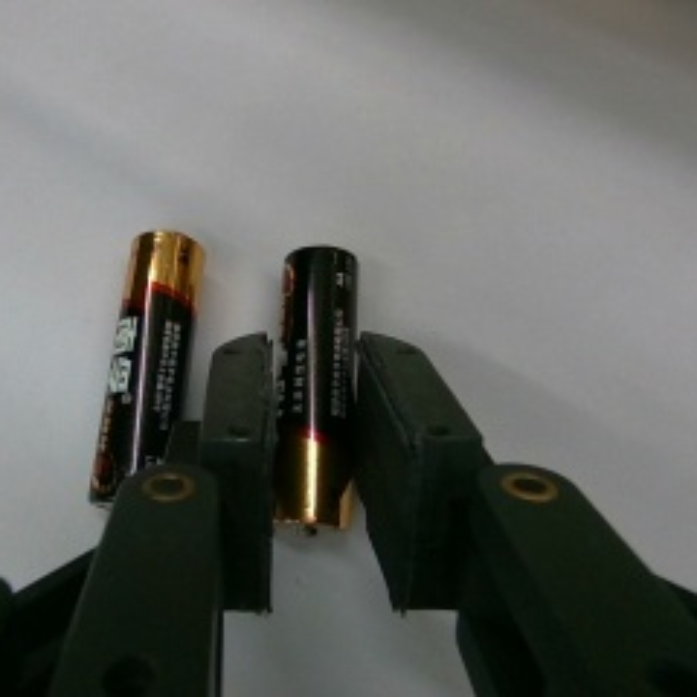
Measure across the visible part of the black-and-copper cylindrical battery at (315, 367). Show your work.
True size: about 4.3 cm
Edges: (310, 530), (320, 248)
Size in pixels = sqrt((320 - 310)^2 + (530 - 248)^2) = 282 px
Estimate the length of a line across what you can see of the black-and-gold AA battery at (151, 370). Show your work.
True size: about 1.2 cm
Edges: (112, 364), (184, 376)
Size in pixels = sqrt((184 - 112)^2 + (376 - 364)^2) = 73 px
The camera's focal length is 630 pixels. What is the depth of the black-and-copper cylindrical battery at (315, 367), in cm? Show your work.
Distance from the camera = focal length * true size / size in pixels = 630 * 4.3 / 282 = 9.6 cm
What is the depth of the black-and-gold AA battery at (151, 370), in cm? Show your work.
Distance from the camera = focal length * true size / size in pixels = 630 * 1.2 / 73 = 10.4 cm
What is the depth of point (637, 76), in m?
0.14
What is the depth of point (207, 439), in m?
0.07
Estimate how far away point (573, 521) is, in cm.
6.3
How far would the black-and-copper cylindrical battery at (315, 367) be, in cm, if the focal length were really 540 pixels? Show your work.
Distance from the camera = focal length * true size / size in pixels = 540 * 4.3 / 282 = 8.2 cm
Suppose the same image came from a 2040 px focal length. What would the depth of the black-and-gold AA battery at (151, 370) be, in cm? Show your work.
Distance from the camera = focal length * true size / size in pixels = 2040 * 1.2 / 73 = 33.5 cm
